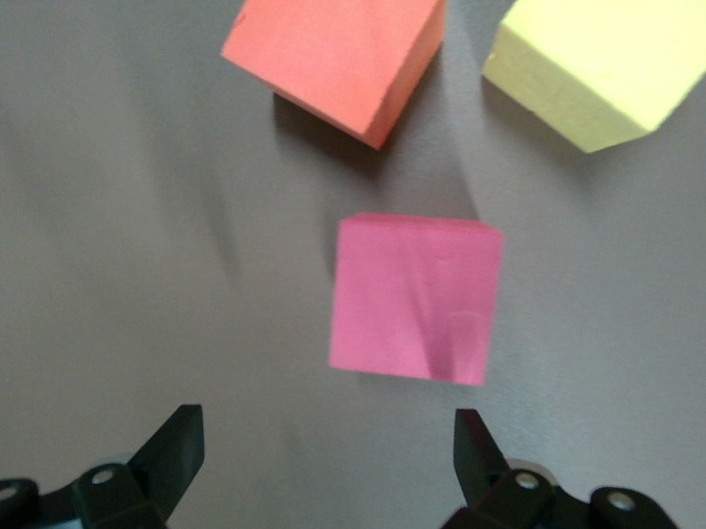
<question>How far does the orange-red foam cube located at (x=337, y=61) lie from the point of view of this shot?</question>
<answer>6.0 inches</answer>
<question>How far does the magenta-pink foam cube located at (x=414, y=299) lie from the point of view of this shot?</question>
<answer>6.4 inches</answer>
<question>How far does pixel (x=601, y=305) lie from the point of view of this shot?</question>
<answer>8.3 inches</answer>
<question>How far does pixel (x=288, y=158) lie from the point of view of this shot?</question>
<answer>8.7 inches</answer>
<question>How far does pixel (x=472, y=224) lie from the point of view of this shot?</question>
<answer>7.6 inches</answer>
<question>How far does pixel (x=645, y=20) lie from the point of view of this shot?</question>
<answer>5.4 inches</answer>
